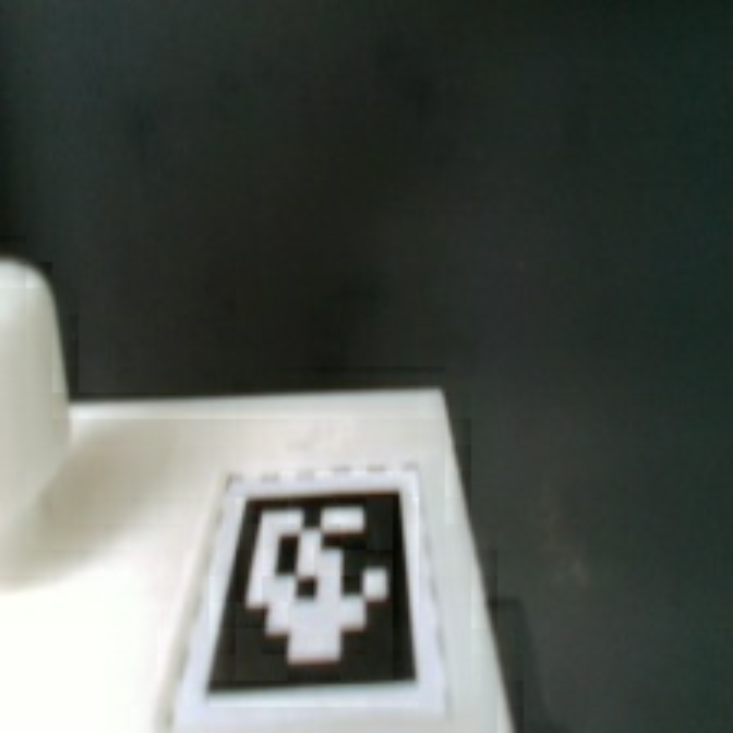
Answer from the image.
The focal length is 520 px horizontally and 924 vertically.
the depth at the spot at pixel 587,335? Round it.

About 5 in.

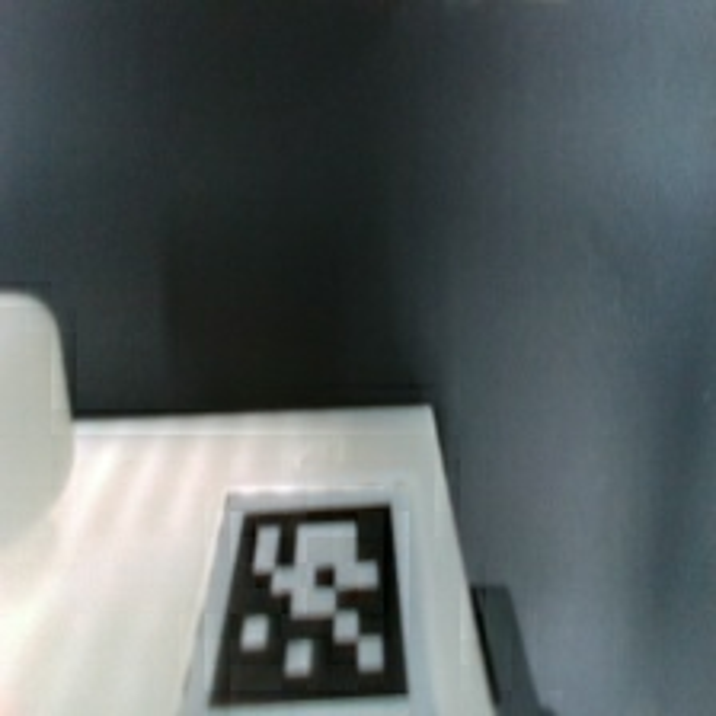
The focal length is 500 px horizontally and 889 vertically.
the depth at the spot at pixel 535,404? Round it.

About 3 in.

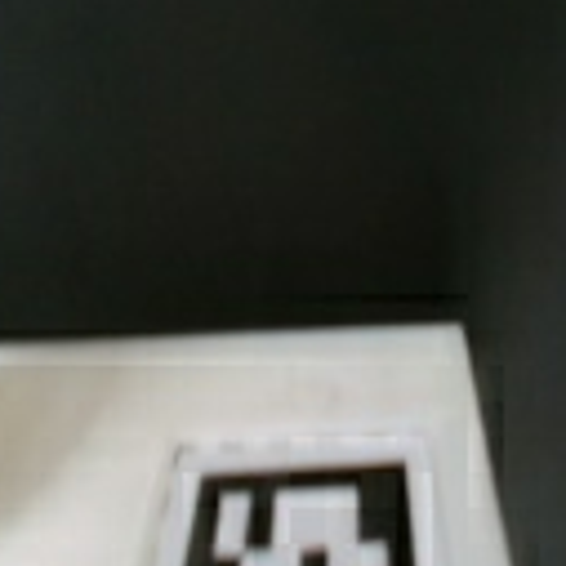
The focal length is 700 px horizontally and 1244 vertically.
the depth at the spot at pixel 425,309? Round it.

About 4 in.

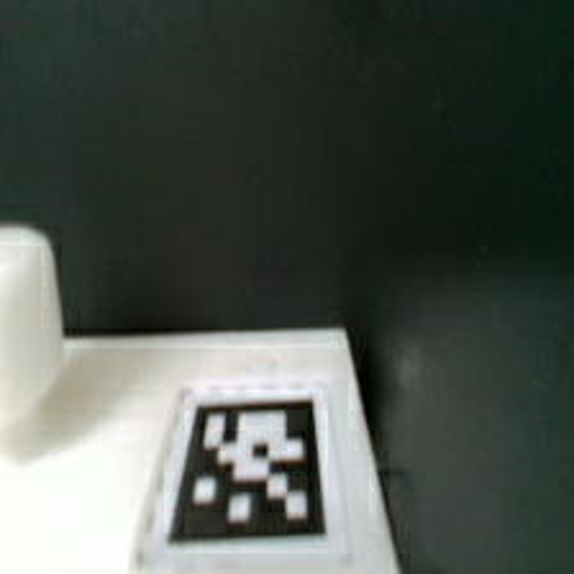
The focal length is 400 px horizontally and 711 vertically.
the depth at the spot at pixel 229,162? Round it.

About 4 in.

